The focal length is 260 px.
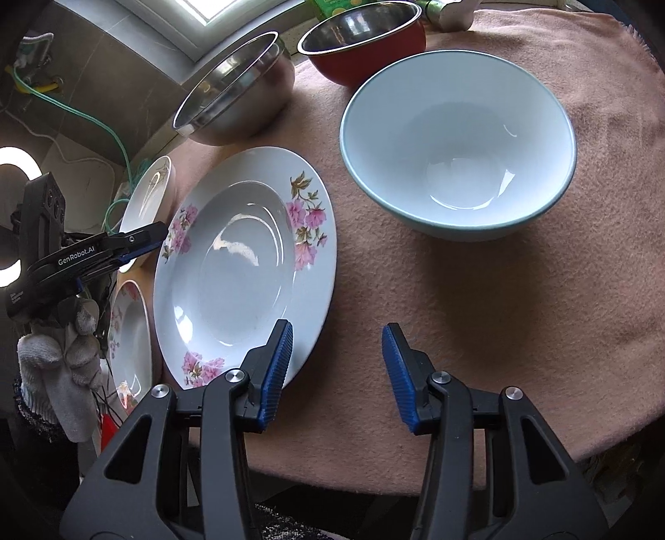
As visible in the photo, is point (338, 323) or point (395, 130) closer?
point (395, 130)

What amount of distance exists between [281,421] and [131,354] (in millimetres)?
262

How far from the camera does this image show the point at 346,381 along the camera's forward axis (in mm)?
137

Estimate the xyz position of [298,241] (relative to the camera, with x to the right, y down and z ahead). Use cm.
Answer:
(-2.1, -1.4, 15.0)

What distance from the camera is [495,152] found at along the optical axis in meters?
0.110

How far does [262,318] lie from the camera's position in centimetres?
16.4

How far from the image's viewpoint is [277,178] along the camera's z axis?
0.557ft

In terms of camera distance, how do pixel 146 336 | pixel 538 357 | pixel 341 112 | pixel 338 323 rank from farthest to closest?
pixel 146 336
pixel 341 112
pixel 338 323
pixel 538 357

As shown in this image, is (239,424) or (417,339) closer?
(239,424)

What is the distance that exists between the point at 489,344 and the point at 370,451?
8.7 centimetres

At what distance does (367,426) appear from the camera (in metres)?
0.121

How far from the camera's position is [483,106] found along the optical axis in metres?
0.105

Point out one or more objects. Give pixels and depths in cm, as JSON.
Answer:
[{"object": "pink-flowered deep plate", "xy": [245, 266], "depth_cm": 18.2}, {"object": "pale blue bowl", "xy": [457, 141], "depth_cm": 12.2}, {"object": "large steel bowl", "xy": [232, 87], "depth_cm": 15.5}]

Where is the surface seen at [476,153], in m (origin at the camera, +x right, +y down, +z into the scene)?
(0.079, -0.063, 0.118)

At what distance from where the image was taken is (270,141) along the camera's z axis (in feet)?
0.715

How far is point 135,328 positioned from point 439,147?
0.375 m

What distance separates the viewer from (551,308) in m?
0.094

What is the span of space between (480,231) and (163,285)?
10.02 inches
